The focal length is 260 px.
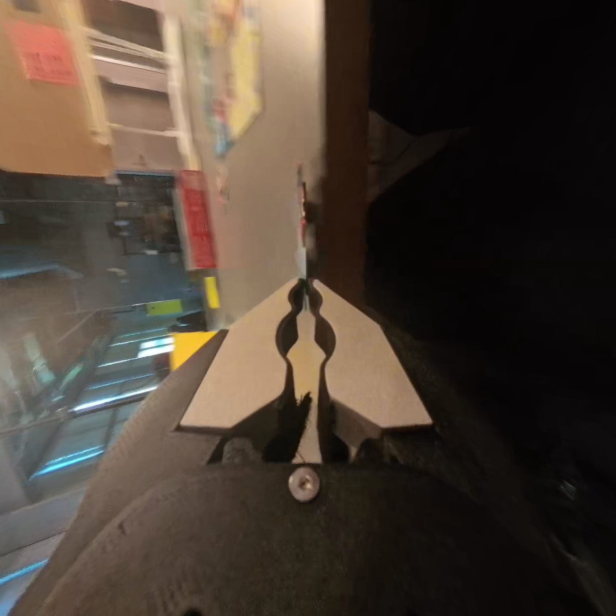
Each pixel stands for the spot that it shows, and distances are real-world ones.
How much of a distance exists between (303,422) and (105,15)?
3415 mm

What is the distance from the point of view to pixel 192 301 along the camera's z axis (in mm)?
4743

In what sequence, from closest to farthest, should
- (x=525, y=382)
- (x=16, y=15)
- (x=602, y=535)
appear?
(x=525, y=382), (x=602, y=535), (x=16, y=15)

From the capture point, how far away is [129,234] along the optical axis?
4.019 metres

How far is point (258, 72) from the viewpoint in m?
0.191

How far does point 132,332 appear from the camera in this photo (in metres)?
4.692

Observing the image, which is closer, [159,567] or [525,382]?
[159,567]

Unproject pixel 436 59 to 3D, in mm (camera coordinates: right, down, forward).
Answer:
(73, -141, 147)

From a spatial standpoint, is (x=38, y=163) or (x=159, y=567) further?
(x=38, y=163)

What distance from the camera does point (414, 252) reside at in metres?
0.190

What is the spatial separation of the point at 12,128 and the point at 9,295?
14.876ft

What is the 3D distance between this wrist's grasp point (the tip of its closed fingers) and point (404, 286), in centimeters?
8.8

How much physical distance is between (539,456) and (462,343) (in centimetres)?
17.6

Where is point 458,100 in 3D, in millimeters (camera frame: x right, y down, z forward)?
(92, -126, 157)

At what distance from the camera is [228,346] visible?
0.289ft

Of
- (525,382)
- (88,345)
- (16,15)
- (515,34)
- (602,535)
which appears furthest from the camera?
(88,345)

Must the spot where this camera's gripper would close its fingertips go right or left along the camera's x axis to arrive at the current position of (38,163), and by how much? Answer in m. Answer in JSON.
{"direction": "left", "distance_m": 0.552}

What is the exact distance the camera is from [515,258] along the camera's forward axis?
0.477ft

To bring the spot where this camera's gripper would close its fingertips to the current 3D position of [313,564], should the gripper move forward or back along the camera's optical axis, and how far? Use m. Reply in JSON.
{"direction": "back", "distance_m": 0.111}

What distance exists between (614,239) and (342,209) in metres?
0.121

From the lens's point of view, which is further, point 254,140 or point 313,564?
point 254,140

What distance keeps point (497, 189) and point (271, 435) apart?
16.9 centimetres

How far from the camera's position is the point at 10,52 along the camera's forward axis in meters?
0.456

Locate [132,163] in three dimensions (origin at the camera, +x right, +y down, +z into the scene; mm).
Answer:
(-2320, -1912, 3426)

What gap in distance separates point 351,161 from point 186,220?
1.437 feet

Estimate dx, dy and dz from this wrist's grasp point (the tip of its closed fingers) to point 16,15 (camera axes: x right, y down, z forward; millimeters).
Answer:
(-496, -483, 288)

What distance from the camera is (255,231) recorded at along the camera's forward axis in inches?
10.33
